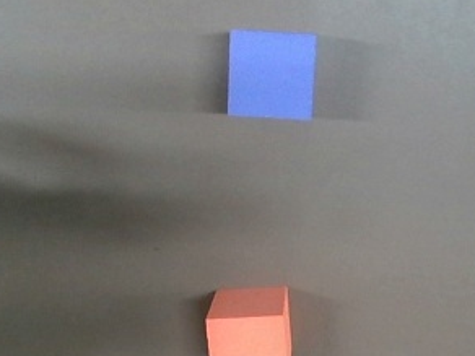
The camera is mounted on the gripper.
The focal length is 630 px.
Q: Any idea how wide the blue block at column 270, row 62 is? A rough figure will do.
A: Best guess: 6 centimetres.
